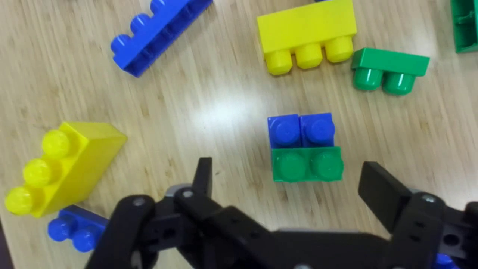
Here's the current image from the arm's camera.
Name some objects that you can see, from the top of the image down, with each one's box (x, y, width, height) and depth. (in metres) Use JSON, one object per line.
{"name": "yellow toy brick", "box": [257, 0, 100, 75], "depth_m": 0.279}
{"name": "blue toy brick", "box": [111, 0, 101, 77], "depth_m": 0.290}
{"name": "green toy brick", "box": [351, 48, 79, 47], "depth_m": 0.272}
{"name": "blue toy brick", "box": [299, 113, 36, 35], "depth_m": 0.250}
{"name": "blue toy brick", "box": [268, 114, 33, 35], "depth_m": 0.258}
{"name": "yellow toy brick", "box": [5, 122, 122, 95], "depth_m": 0.263}
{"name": "green toy brick", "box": [272, 147, 72, 35], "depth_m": 0.239}
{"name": "blue toy brick", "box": [48, 205, 60, 47], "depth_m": 0.318}

